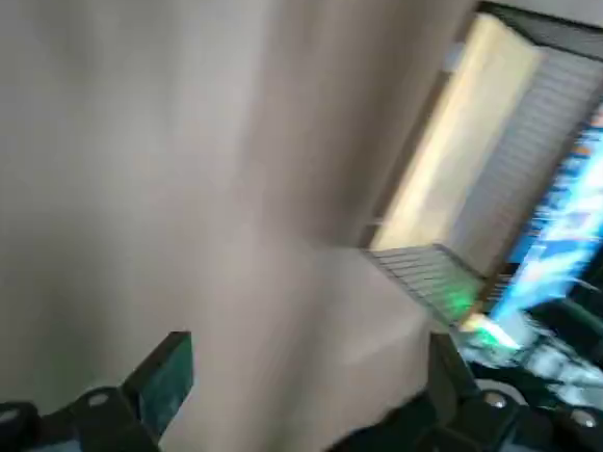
Q1. wrist view, how much up or down to line the jaws with the book near (577,204), in metres?
A1. up by 0.026 m

Q2. What is the projected distance from the fingertips to the book near (577,204) along the approach direction, in metres?
A2. 0.229 m

Q3. If I wanted my jaws lined up with the book near (577,204), how far would I slide sideways, in metres?
A3. right by 0.232 m

